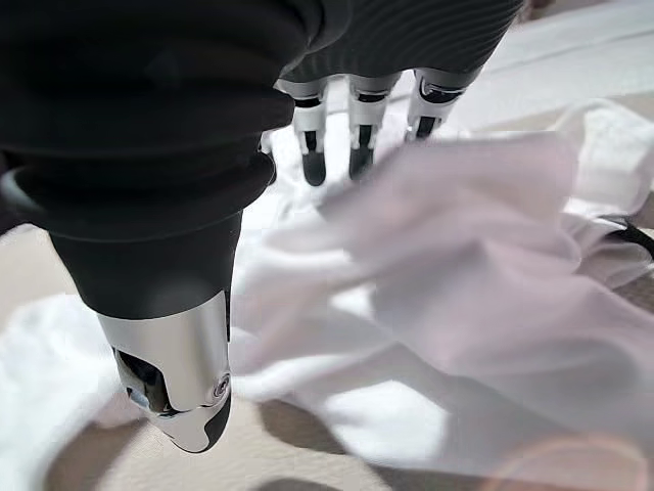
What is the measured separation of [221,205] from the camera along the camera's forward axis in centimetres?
6.1

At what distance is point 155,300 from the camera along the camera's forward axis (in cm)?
6.5

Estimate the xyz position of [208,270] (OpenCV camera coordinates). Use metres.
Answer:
(-0.022, 0.002, 0.069)

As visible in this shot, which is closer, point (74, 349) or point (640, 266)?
point (640, 266)

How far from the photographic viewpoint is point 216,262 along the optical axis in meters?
0.069

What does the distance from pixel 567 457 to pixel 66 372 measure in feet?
0.821

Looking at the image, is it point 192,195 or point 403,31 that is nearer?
point 192,195

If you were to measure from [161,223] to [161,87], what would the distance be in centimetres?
2.0

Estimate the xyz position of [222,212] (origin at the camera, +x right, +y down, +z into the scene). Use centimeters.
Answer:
(-1.7, -1.0, 6.2)

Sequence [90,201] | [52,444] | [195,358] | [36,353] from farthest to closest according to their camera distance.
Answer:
[36,353]
[52,444]
[195,358]
[90,201]

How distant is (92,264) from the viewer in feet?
0.193

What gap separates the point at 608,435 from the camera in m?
0.106

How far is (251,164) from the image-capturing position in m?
0.067

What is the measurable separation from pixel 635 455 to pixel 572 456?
17mm

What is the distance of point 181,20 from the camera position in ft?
0.146

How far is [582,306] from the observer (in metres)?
0.107

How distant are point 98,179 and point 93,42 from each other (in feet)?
0.062

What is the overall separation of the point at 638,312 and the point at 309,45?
0.150 m

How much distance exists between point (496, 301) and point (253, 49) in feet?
0.320

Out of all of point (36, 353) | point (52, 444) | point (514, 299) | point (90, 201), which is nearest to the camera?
point (90, 201)

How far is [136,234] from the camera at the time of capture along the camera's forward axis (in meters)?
0.052

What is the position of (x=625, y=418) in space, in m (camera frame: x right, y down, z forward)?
(0.102, 0.051, 0.104)

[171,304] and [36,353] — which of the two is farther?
[36,353]
